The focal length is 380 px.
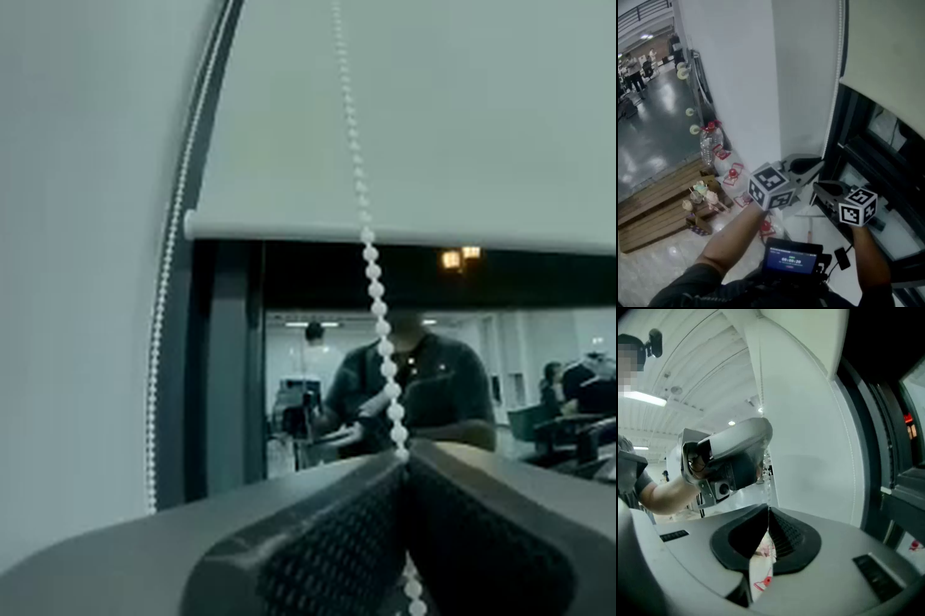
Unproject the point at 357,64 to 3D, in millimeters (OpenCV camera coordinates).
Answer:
(39, -232, 317)

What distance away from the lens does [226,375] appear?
31.5 cm

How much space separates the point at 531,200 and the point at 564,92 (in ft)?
0.607

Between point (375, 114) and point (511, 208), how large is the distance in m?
0.150

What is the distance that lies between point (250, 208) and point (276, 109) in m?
0.096

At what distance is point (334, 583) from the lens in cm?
7.6

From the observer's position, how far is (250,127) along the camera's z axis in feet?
0.968

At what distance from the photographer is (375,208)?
0.287m

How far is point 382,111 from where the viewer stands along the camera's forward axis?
308mm

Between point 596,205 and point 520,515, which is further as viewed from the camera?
point 596,205

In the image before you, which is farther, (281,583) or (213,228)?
(213,228)

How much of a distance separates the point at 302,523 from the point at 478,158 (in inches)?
13.12

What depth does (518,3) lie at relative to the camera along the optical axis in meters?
0.369

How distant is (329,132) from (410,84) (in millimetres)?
104

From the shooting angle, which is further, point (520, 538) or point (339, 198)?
point (339, 198)

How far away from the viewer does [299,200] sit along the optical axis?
285mm

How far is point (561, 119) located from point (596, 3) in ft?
1.217

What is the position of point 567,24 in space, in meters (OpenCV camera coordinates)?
(0.354, -0.411, 0.372)

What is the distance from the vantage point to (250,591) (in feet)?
0.177

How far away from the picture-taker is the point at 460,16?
348 millimetres

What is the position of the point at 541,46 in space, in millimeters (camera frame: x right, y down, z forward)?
(281, -332, 351)
